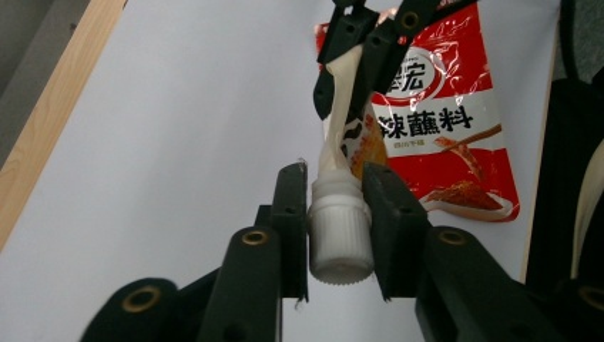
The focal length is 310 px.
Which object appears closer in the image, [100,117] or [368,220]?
[368,220]

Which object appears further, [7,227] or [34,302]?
[7,227]

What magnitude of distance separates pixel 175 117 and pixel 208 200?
0.346 feet

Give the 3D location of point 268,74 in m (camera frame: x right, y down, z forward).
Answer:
(-0.037, -0.105, 0.336)

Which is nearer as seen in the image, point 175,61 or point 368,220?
point 368,220

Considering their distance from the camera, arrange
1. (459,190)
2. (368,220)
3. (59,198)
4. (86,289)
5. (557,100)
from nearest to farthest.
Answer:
(368,220)
(459,190)
(86,289)
(59,198)
(557,100)

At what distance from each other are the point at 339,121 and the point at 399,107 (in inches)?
8.81

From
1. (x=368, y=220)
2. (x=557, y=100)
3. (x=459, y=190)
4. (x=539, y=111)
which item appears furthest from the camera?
(x=557, y=100)

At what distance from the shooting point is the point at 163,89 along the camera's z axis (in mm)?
356

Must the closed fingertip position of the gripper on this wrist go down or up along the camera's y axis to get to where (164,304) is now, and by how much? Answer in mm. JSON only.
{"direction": "down", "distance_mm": 17}

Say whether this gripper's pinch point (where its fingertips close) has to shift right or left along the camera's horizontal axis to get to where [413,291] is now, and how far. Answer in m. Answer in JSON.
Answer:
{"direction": "right", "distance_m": 0.019}

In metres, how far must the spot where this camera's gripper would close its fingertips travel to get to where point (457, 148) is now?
0.194

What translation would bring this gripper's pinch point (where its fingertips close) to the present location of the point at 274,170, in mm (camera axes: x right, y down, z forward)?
(-37, -8, 193)

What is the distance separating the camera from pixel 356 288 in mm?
265

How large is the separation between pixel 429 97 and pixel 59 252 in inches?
16.15

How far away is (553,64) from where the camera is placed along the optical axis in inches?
11.26

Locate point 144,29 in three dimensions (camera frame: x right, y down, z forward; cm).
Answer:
(-19.9, -17.9, 38.7)

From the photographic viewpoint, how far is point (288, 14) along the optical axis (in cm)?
35.3

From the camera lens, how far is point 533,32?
29.5cm

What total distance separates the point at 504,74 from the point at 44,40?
1664mm

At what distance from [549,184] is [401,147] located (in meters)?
0.174

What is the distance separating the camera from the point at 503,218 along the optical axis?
24.9 centimetres

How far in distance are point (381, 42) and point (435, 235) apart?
0.219 feet

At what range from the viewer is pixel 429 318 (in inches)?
2.66

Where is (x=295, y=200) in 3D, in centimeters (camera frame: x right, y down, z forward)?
(-0.2, 0.8, 8.4)

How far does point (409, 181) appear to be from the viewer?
259 millimetres

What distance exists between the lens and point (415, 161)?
266 millimetres
